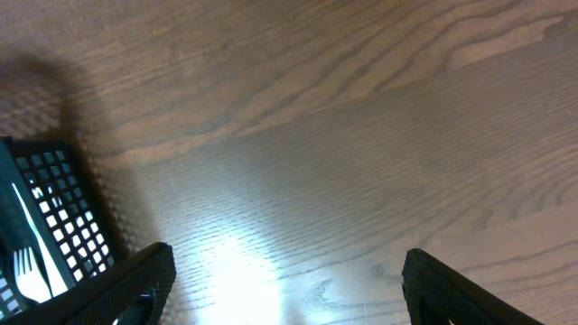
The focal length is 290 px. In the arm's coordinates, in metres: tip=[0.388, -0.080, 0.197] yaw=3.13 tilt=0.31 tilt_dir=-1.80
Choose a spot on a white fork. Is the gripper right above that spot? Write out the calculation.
White fork: pixel (31, 283)
Going straight down, the gripper lands at: (273, 169)
Offset right in the image ≈ -0.245 m
Offset up in the image ≈ -0.116 m
Image right, in the arm's axes = (cos(yaw), sin(yaw)) = (cos(3.13), sin(3.13)) = (-1.000, 0.012)
Image up, in the arm's axes = (-sin(yaw), cos(yaw)) = (-0.012, -1.000)
Move = offset right * image right + offset up * image up = -0.245 * (-1.000, 0.012) + (-0.116) * (-0.012, -1.000) = (0.246, 0.113) m
New position = tip + move = (0.388, -0.080) + (0.246, 0.113) = (0.634, 0.033) m
Length of the move = sqrt(0.246^2 + 0.113^2) = 0.271 m
Lined up (within 0.02 m)? 0.271 >= 0.02, so no
